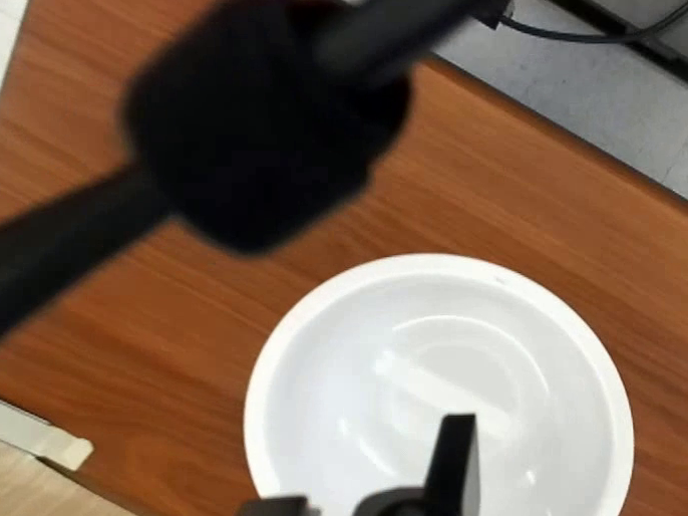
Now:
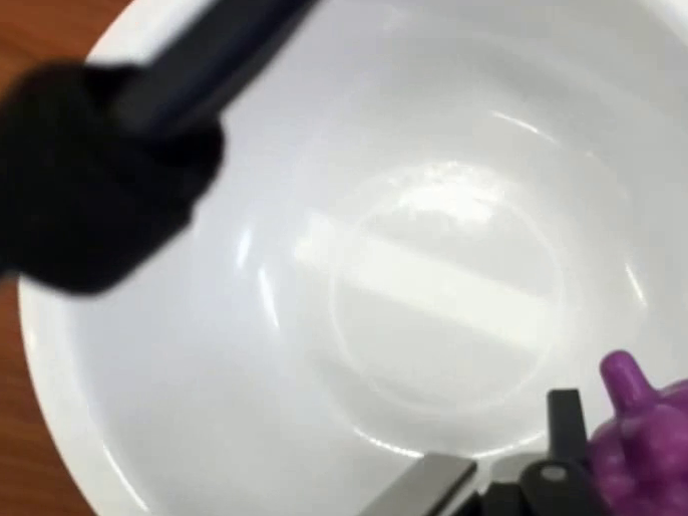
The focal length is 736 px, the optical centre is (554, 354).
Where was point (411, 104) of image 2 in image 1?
[448, 306]
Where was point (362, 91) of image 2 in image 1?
[420, 302]
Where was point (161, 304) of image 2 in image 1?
[310, 413]
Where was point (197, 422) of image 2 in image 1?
[324, 469]
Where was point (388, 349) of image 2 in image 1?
[425, 424]
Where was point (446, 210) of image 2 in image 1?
[465, 355]
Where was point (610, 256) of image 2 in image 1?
[552, 403]
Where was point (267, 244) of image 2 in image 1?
[364, 366]
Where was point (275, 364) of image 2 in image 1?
[364, 429]
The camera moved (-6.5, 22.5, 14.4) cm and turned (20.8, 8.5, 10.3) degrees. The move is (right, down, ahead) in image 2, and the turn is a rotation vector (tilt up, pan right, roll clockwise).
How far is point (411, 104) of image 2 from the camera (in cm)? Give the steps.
Match in image 1: (448, 306)
Lens distortion: small
Without the rotation = (448, 306) rotated by (-20.8, -8.5, -10.3) degrees = (342, 615)
Shift in y = 615 − 104 = 511 px
Pixels from centre = 615 − 354 = 261 px
Depth = (focal length × move down − pixels from centre × move ahead) / shift = (736 × 22.5 − 261 × 14.4) / 511 = (16560 − 3758.4) / 511 = 12801.6 / 511 = 25.1 cm
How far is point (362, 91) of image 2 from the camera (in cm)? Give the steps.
Match in image 1: (420, 302)
Lens distortion: small
Without the rotation = (420, 302) rotated by (-20.8, -8.5, -10.3) degrees = (311, 617)
Shift in y = 617 − 91 = 526 px
Pixels from centre = 617 − 354 = 263 px
Depth = (focal length × move down − pixels from centre × move ahead) / shift = (736 × 22.5 − 263 × 14.4) / 526 = (16560 − 3787.2) / 526 = 12772.8 / 526 = 24.3 cm
